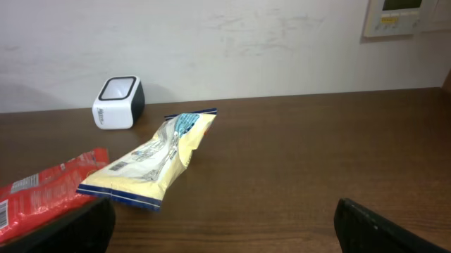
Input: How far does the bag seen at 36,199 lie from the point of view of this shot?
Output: 29.9 cm
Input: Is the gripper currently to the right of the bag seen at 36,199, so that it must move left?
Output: Yep
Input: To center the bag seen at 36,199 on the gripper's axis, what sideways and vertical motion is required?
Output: Left 24.8 cm; down 14.2 cm
